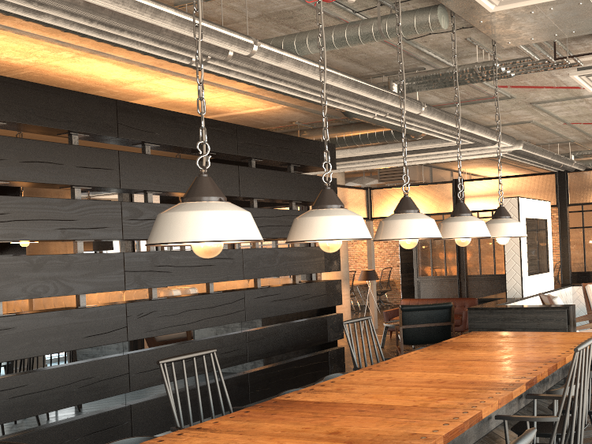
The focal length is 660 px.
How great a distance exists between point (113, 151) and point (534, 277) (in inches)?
204

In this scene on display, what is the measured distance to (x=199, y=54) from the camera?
2413 millimetres

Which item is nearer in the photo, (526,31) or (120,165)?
(526,31)

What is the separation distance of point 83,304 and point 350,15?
9.38 ft

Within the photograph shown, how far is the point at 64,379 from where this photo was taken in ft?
17.0

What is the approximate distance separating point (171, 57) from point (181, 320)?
2393 mm

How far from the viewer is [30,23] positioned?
5.09 metres

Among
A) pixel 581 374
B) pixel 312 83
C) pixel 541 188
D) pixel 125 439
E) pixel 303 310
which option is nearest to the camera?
pixel 581 374

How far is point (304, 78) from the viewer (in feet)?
15.9

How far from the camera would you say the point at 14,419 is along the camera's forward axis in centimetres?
492

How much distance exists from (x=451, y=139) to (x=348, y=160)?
184cm

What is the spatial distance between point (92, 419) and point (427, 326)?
437 cm

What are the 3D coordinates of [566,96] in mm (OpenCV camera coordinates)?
(2849, -1390, 6702)

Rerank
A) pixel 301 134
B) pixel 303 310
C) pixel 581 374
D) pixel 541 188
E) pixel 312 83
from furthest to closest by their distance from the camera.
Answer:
pixel 541 188 → pixel 301 134 → pixel 303 310 → pixel 312 83 → pixel 581 374

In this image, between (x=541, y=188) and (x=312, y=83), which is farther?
(x=541, y=188)

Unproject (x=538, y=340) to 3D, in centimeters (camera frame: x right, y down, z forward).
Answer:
(172, 86, 451)

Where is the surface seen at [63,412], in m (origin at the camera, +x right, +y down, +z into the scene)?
(-1.53, 1.33, 5.23)

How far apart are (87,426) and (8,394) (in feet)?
2.01

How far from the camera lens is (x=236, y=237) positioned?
2.25m

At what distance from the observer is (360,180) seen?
1355 centimetres

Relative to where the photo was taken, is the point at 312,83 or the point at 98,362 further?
the point at 98,362

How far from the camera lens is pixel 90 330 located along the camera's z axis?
536cm

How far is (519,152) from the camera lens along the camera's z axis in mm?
8205
